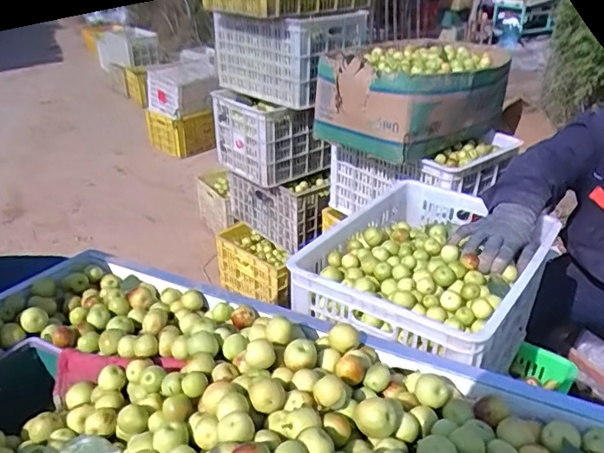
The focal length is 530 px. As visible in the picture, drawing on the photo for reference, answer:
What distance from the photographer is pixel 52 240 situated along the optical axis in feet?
8.626

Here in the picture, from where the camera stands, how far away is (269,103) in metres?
1.740

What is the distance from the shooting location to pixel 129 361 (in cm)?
67.4

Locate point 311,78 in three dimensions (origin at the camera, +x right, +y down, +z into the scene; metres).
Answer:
(0.027, -0.435, 1.560)

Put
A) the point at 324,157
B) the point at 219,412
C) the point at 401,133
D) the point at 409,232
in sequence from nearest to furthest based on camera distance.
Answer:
1. the point at 219,412
2. the point at 409,232
3. the point at 401,133
4. the point at 324,157

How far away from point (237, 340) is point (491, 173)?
38.35 inches

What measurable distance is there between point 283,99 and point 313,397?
46.99 inches

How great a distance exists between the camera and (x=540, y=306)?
1.509 metres

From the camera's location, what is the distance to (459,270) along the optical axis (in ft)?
2.960

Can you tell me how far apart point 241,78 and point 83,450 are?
1328 millimetres

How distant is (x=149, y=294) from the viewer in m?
0.822

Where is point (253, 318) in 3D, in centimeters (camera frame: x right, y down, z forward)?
(-6.7, 12.8, 73.7)

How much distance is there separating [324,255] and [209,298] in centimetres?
23.7

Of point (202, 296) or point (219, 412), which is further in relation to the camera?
point (202, 296)

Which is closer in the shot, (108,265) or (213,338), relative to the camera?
(213,338)

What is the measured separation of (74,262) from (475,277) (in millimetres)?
701

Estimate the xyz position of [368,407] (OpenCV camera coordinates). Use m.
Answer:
(0.064, 0.174, 0.511)

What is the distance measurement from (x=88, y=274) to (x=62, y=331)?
0.519ft

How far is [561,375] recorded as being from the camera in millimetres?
1083

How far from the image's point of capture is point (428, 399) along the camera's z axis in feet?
1.880

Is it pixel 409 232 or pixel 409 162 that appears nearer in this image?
pixel 409 232

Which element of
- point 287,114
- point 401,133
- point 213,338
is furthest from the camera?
point 287,114

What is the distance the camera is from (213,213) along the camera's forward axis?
241.2 cm
